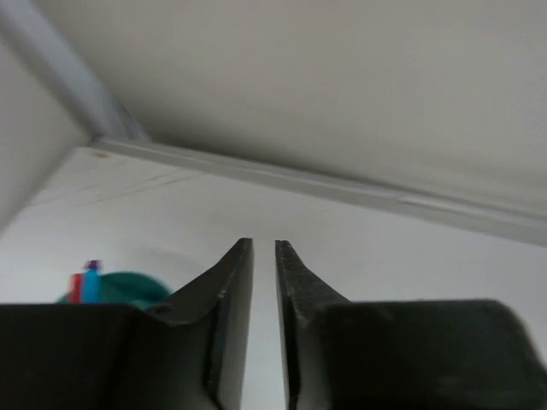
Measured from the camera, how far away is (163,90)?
1.680ft

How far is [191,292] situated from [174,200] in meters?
0.40

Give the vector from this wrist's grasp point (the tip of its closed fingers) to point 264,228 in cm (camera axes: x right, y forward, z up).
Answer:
(-0.9, 27.8, -0.8)

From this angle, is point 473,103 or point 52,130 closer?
point 473,103

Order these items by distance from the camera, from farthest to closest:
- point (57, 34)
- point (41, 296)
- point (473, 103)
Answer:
point (57, 34), point (41, 296), point (473, 103)

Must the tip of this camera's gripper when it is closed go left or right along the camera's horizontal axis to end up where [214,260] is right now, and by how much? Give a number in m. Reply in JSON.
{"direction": "left", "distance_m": 0.069}

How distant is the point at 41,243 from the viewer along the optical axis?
454 millimetres

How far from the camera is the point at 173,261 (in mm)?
416

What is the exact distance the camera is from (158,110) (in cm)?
57.2

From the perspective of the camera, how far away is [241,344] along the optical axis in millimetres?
109

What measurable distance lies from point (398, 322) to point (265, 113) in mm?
444

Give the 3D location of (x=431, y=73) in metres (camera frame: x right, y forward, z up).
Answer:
(0.142, 0.303, 0.125)

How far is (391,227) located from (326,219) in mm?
79

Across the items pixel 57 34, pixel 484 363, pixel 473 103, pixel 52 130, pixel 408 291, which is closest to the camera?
pixel 484 363

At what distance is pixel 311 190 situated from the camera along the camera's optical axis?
0.45 m

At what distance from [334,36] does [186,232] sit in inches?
11.30

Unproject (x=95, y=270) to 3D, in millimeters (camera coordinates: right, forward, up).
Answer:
(-159, 293, -53)

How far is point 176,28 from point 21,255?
0.36 metres

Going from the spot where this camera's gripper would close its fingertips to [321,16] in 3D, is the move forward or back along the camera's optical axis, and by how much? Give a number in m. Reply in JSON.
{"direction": "forward", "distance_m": 0.148}

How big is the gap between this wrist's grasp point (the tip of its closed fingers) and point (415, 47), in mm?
245

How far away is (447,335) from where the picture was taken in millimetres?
32

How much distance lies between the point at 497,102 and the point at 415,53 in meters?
0.09

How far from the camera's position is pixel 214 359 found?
0.209 ft

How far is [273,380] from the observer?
33.1 cm

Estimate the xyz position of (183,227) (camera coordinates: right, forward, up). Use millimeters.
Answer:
(-123, 443, -24)

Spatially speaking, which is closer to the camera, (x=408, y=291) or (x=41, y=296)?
(x=408, y=291)

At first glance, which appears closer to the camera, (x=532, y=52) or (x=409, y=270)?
(x=532, y=52)
